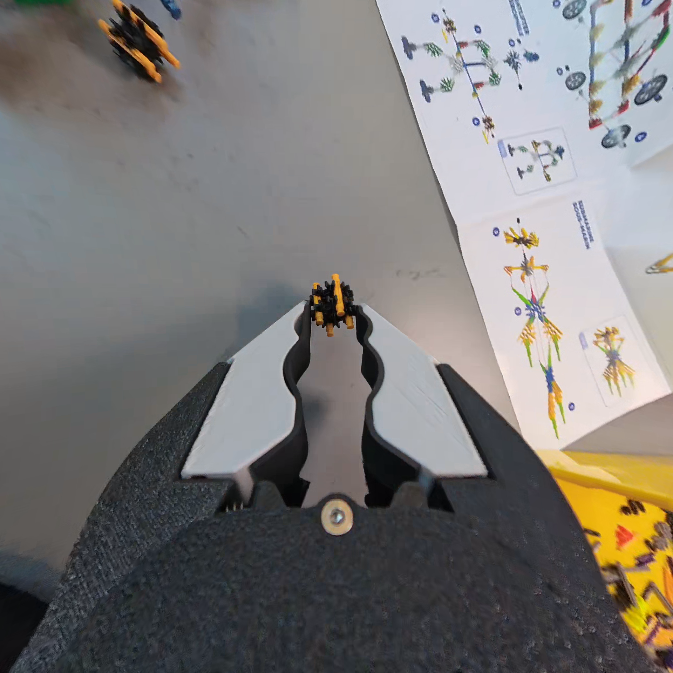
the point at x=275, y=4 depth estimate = 0.171 m
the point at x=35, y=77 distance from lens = 0.134 m
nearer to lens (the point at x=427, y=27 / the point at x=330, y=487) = the point at x=330, y=487
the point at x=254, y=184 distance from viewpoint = 0.162 m
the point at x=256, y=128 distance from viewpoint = 0.164 m
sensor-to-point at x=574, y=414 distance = 0.224 m
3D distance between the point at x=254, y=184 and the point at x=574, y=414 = 0.286 m
